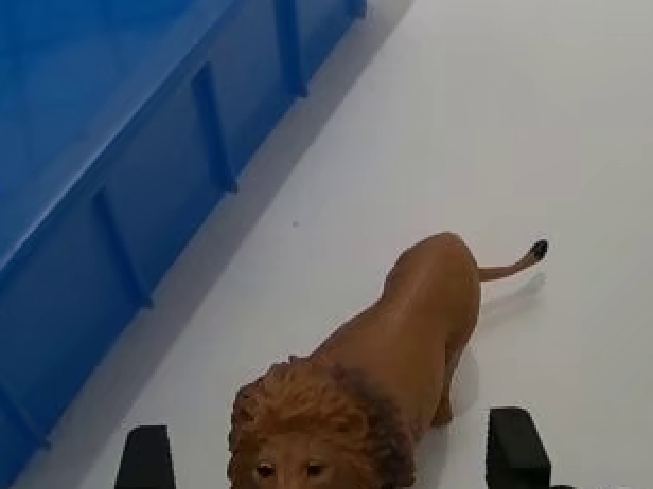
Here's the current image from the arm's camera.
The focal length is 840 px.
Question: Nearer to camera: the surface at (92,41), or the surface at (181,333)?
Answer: surface at (181,333)

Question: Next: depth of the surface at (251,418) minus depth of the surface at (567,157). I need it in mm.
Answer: -126

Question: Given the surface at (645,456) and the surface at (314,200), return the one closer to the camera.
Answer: surface at (645,456)

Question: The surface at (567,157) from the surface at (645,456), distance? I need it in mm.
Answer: 100

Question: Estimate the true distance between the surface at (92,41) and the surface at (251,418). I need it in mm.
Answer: 210

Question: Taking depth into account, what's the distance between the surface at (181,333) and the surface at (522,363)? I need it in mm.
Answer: 93

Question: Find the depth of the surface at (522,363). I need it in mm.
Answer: 225

